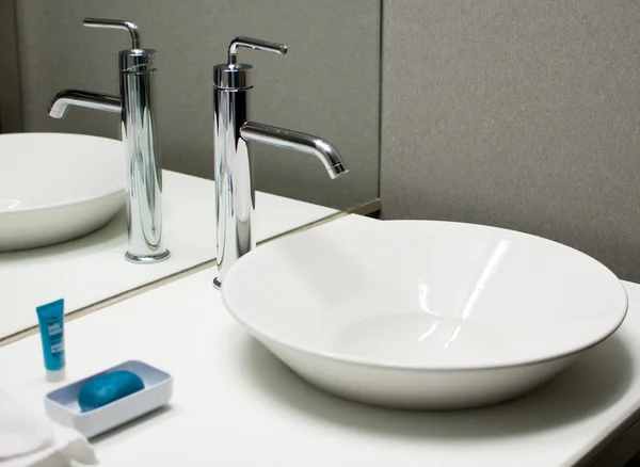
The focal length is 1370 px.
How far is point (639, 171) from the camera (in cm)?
168.9
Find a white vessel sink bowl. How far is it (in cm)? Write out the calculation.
Location: (424, 308)
Edge pixels: (225, 302), (622, 318)
Apparent size = √((622 − 225)² + (318 − 302)²) = 397 px
Actual size ≈ 43.9 cm
Distance from the camera = focal length × actual size ÷ apparent size = 1370 × 43.9 ÷ 397 = 151.5 cm
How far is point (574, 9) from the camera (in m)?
1.68
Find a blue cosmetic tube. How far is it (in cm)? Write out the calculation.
Location: (52, 338)
Edge pixels: (51, 302), (56, 382)
Apparent size = √((56 − 51)² + (382 − 302)²) = 80 px
Actual size ≈ 7.9 cm
Distance from the camera = focal length × actual size ÷ apparent size = 1370 × 7.9 ÷ 80 = 135.3 cm
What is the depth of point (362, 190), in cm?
196.6
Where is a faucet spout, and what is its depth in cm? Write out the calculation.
Location: (297, 144)
Edge pixels: (242, 125), (348, 170)
Apparent size = √((348 − 242)² + (170 − 125)²) = 115 px
Actual size ≈ 12.3 cm
Distance from the camera = focal length × actual size ÷ apparent size = 1370 × 12.3 ÷ 115 = 146.5 cm
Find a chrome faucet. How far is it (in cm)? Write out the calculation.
Location: (241, 157)
Edge pixels: (218, 287), (256, 39)
Apparent size = √((256 − 218)² + (287 − 39)²) = 251 px
Actual size ≈ 28.6 cm
Distance from the camera = focal length × actual size ÷ apparent size = 1370 × 28.6 ÷ 251 = 156.1 cm
